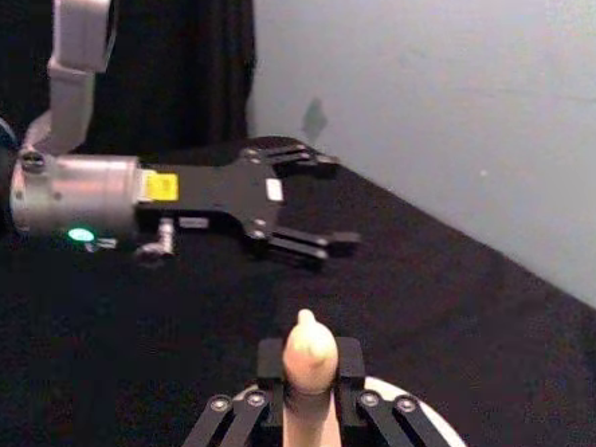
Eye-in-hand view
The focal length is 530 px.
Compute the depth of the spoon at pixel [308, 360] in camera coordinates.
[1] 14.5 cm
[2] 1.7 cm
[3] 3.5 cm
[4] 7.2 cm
[1]
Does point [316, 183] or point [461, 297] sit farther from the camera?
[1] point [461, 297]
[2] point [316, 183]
[2]
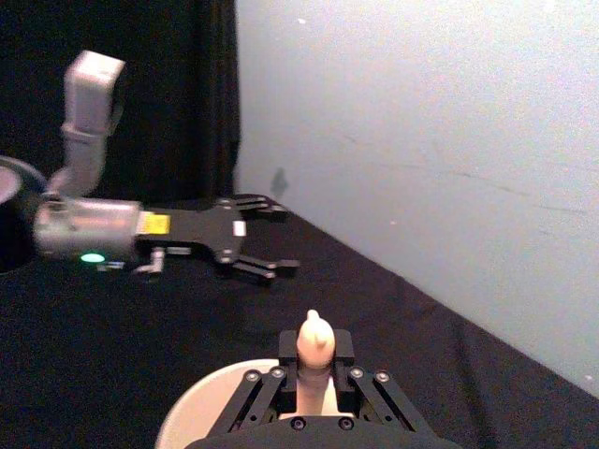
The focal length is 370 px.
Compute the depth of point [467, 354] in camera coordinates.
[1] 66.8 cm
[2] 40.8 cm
[2]
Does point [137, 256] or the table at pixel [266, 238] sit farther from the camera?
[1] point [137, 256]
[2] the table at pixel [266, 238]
[2]
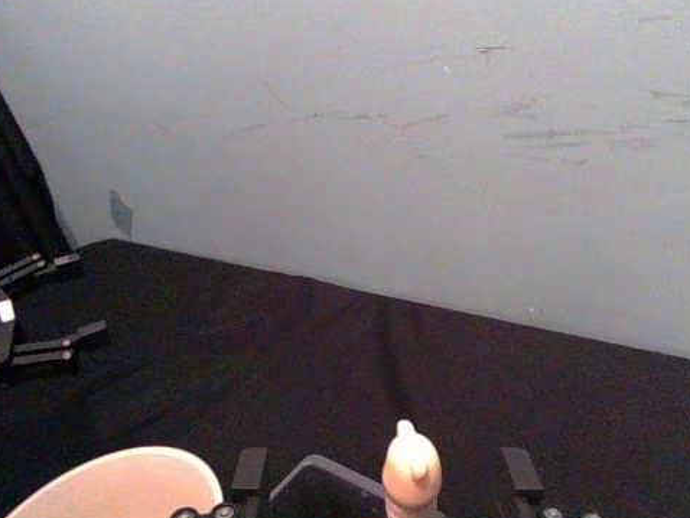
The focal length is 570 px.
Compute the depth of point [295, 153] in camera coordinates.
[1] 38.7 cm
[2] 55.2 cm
[2]
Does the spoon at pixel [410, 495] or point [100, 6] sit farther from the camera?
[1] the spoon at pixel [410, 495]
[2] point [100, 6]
[2]
